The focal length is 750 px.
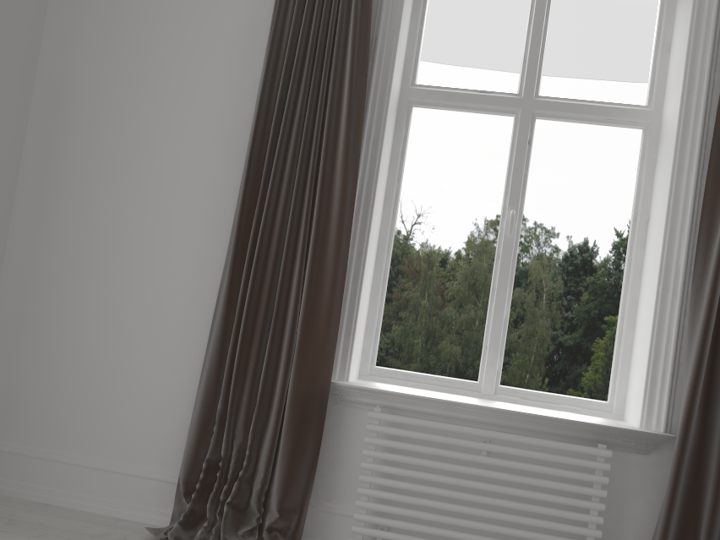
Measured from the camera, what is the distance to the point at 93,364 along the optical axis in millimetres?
3080

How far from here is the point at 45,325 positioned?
3.13 metres

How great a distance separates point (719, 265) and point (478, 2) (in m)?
1.57

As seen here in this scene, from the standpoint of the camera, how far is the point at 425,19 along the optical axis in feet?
11.1

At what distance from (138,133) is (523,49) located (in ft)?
5.59

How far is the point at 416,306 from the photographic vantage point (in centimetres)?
328

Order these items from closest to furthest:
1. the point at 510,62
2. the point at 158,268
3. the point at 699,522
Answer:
the point at 699,522 → the point at 158,268 → the point at 510,62

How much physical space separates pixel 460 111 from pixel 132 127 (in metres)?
1.42

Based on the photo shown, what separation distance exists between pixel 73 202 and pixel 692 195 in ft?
8.12

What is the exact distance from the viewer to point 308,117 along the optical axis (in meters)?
2.92

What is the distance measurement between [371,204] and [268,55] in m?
0.71

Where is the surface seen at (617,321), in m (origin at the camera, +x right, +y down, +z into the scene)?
(1.08, 0.22, 3.16)

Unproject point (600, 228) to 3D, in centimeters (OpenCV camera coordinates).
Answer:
(102, -18, 321)

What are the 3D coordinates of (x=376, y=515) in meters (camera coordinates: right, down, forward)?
(0.06, 0.95, 2.86)

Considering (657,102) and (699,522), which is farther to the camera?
(657,102)

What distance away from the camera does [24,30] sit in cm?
313

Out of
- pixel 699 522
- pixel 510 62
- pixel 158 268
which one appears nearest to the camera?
pixel 699 522

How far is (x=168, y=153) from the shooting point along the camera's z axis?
10.3 feet

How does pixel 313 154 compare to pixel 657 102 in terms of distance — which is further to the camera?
pixel 657 102

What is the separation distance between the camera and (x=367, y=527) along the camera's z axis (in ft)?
9.08

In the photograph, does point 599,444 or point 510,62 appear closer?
point 599,444

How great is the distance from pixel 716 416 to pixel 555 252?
0.93 metres

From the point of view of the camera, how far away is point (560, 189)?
3.25 metres
